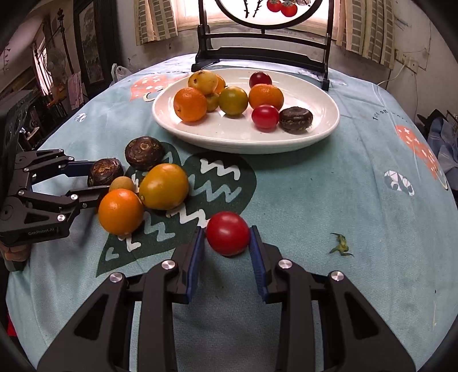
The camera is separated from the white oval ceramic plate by 7.7 inches.
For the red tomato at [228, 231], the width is 1.1 inches.
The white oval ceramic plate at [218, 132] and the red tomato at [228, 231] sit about 5.0 inches from each other.
